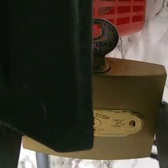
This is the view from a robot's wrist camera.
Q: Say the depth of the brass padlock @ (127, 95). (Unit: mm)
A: 128 millimeters
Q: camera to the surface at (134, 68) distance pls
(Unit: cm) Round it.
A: 13 centimeters
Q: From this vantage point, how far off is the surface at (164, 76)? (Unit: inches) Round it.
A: 5 inches
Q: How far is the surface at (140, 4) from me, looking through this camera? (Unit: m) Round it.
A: 0.42 meters
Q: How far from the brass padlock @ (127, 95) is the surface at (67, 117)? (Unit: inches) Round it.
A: 2 inches
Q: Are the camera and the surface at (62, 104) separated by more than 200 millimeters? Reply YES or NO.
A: NO
